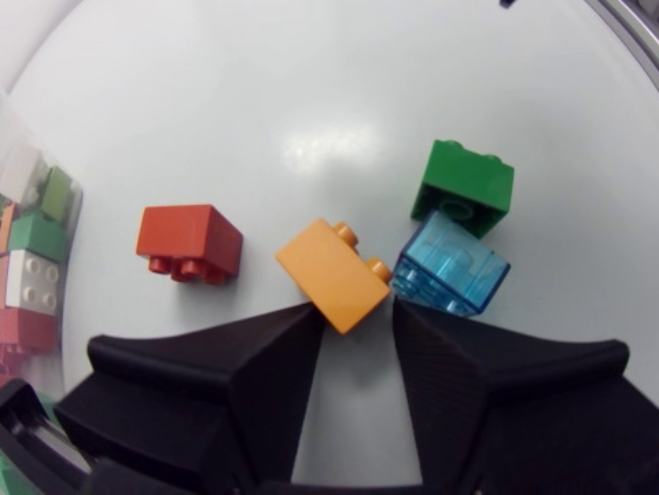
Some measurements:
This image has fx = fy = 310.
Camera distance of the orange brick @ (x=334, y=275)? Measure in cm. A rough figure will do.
about 9 cm
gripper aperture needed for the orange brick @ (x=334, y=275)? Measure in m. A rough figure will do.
about 0.02 m
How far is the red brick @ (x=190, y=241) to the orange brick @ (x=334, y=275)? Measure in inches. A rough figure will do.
about 2 in
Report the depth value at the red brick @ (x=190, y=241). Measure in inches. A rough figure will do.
about 4 in
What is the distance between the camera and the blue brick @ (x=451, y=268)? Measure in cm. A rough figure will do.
about 9 cm
